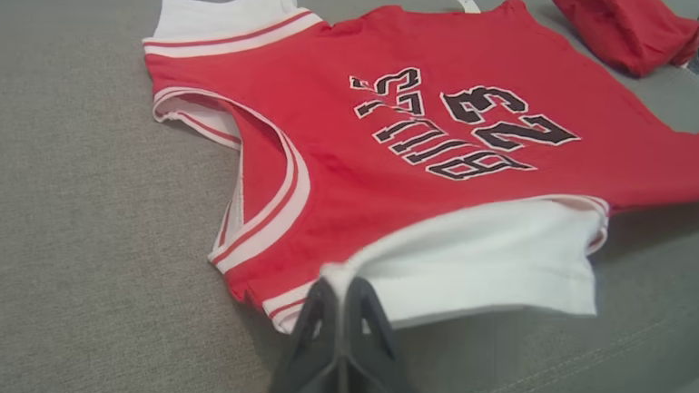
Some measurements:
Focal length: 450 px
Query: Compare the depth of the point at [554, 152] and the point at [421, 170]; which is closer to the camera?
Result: Looks like the point at [421, 170].
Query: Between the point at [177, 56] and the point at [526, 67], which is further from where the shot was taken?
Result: It would be the point at [526, 67].
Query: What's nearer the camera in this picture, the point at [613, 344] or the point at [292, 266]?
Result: The nearer one is the point at [292, 266].
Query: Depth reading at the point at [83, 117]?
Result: 30.7 cm, roughly.
